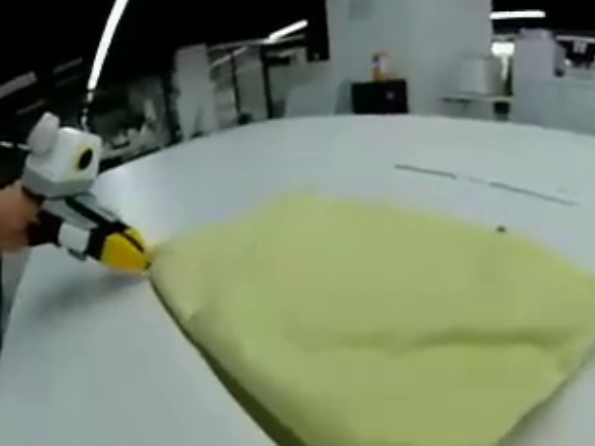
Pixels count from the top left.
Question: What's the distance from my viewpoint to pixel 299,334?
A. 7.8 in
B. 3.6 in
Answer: A. 7.8 in

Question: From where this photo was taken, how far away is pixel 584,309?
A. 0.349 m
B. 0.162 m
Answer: B. 0.162 m

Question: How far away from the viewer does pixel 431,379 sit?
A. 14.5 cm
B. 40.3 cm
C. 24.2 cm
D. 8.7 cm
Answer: A. 14.5 cm

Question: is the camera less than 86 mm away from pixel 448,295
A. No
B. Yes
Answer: A. No

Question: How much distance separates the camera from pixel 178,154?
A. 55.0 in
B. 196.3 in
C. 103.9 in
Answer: A. 55.0 in

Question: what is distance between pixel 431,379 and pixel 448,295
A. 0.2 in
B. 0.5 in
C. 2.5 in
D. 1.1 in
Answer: C. 2.5 in

